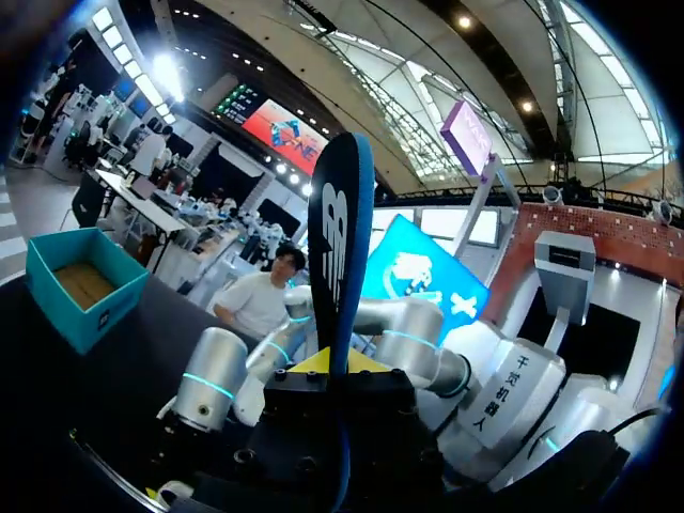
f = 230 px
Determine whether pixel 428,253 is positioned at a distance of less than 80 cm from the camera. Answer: No
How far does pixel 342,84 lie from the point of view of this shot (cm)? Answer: 485.2 cm
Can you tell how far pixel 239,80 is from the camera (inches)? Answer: 194.2 in
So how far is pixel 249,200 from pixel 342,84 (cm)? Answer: 434.1 cm
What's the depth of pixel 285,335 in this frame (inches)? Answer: 24.0 in
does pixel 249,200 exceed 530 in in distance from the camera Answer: No
